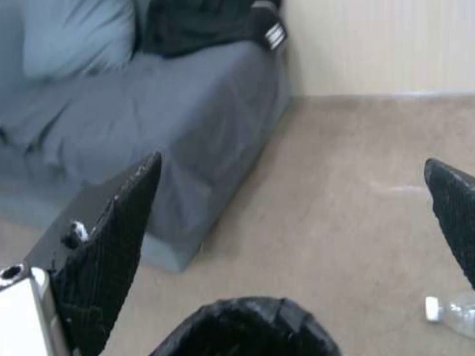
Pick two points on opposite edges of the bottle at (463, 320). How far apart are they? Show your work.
True size ≈ 5.9 cm
Edges: (460, 334), (470, 299)
Size in pixels = sqrt((470 - 460)^2 + (334 - 299)^2) = 36 px
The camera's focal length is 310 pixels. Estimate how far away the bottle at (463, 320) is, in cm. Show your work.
Depth = focal length * true size / size in pixels = 310 * 5.9 / 36 = 50.8 cm
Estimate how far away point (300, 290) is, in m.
0.67
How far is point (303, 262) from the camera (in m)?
0.72
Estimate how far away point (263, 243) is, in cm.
78.9
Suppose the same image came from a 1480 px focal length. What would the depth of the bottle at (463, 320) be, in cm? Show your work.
Depth = focal length * true size / size in pixels = 1480 * 5.9 / 36 = 242.6 cm
